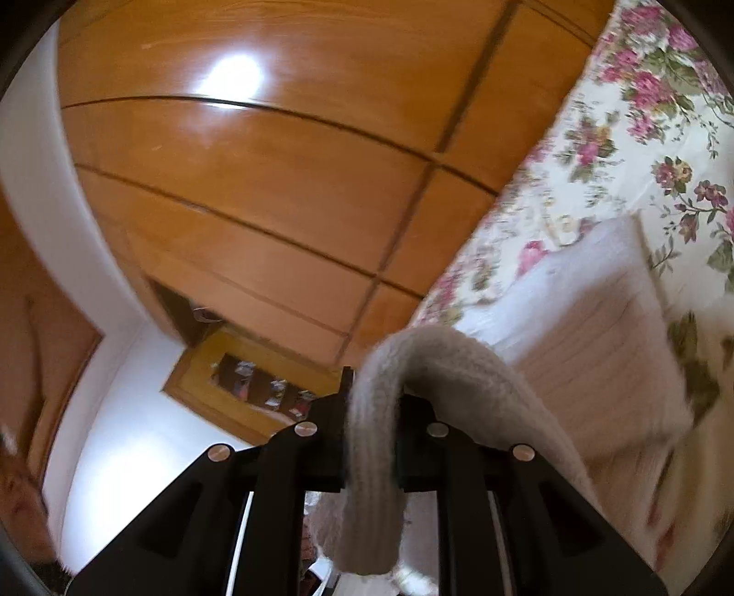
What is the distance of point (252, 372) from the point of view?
8.355 ft

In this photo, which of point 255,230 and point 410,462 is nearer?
point 410,462

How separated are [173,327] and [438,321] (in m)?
2.470

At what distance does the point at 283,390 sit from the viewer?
2.568 metres

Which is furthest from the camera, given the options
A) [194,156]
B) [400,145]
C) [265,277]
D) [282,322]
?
[282,322]

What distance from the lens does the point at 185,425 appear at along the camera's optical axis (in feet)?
7.215

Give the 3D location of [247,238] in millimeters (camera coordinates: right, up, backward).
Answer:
(-383, 220, -824)

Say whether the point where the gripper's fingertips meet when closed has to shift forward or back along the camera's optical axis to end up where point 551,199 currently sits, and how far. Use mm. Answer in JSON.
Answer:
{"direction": "forward", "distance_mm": 111}

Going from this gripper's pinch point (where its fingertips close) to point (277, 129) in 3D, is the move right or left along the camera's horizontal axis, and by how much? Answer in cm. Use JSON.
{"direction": "left", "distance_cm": 19.4}

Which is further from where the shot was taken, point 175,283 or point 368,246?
point 175,283

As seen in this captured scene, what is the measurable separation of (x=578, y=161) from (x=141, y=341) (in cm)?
359.7

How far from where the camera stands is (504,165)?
42.6cm

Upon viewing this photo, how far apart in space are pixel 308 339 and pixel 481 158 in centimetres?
103.4

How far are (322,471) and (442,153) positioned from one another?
1.746 feet

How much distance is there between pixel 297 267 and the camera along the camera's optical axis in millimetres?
861

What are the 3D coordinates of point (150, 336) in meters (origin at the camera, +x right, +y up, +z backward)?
(-2.436, -0.329, -2.477)

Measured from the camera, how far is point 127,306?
87.75 inches

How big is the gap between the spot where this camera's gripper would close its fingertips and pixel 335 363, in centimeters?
126.5

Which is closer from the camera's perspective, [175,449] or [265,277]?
[265,277]

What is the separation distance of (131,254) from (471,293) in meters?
1.804

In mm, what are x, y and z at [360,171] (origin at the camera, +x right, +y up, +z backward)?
(-13, 284, -539)

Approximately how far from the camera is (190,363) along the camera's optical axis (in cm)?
240.3

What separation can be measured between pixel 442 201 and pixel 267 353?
2491 millimetres

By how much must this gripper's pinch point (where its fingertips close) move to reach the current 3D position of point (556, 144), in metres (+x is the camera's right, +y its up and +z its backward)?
(0.228, 0.234, -0.112)

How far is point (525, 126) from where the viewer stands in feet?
1.148

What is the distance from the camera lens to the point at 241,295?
3.670 ft

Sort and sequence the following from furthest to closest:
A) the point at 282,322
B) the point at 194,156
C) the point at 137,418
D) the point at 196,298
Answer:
the point at 137,418, the point at 196,298, the point at 282,322, the point at 194,156
